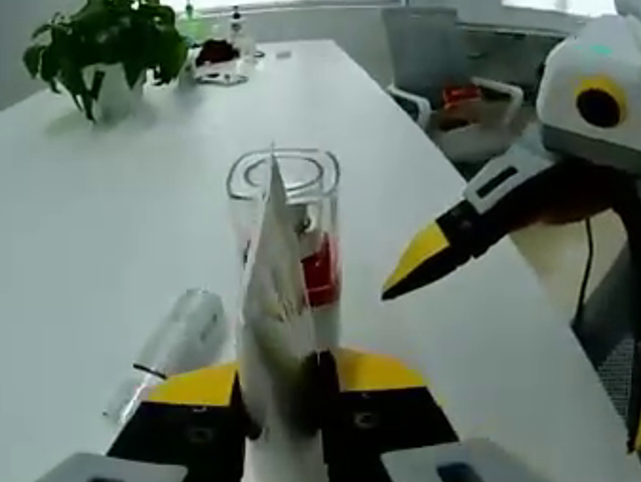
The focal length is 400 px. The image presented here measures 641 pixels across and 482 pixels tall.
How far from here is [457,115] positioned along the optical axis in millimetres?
1672

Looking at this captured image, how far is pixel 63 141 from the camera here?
66.4cm

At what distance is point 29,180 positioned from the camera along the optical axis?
20.27 inches

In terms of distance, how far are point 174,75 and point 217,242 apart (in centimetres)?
65.6

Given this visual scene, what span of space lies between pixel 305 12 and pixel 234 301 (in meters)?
2.137

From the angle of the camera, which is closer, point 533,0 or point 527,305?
point 527,305

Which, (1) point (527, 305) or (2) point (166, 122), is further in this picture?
(2) point (166, 122)

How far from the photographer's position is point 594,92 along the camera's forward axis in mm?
139

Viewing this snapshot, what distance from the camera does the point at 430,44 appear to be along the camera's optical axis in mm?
1563

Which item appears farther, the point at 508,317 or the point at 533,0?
the point at 533,0

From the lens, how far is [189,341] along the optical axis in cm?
25.3

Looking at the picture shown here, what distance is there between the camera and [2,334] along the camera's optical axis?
0.858 ft

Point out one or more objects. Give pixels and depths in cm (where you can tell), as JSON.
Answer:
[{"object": "tube", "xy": [280, 343]}, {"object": "potted plant", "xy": [103, 42], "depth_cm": 62.1}]

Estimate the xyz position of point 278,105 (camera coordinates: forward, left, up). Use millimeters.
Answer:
(780, 83, 273)

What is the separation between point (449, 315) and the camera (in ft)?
0.995

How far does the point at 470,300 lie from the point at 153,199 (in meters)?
0.375

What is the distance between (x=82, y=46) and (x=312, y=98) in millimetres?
507

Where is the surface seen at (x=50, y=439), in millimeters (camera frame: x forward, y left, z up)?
(196, 165, -140)
